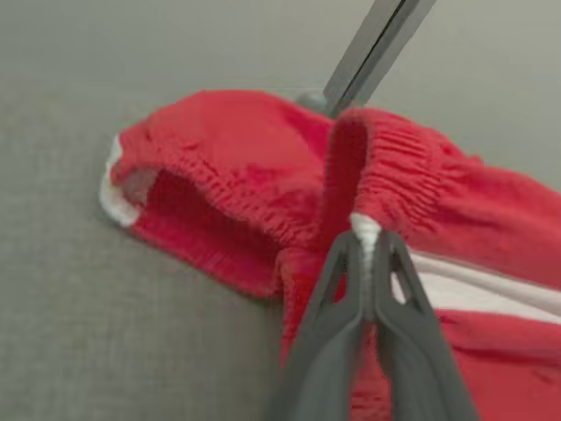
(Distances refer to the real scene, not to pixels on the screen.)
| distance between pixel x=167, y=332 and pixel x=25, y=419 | 0.052 m |
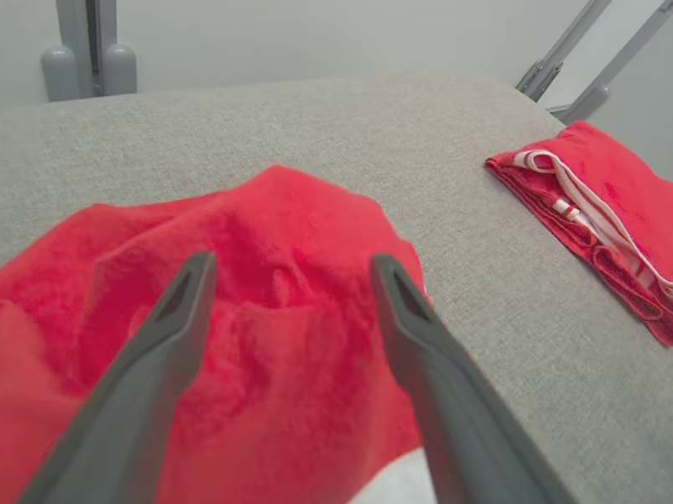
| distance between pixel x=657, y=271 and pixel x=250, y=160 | 0.280 m |
